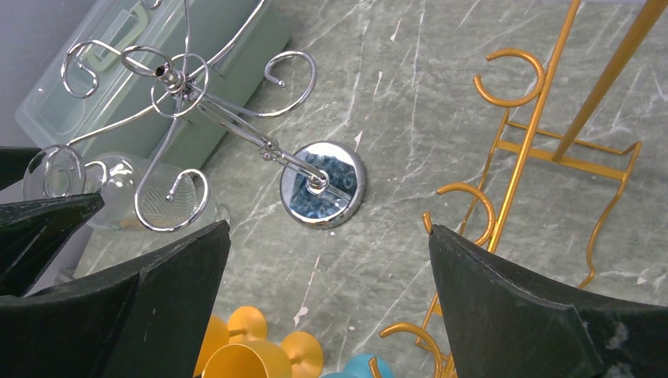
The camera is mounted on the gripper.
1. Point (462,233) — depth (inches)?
19.0 in.
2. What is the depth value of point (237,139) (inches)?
25.6 in.
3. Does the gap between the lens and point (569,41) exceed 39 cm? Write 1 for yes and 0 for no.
1
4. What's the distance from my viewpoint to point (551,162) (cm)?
46.9 cm.
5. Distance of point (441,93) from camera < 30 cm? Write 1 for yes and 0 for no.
0
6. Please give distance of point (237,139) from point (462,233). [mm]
434 mm.
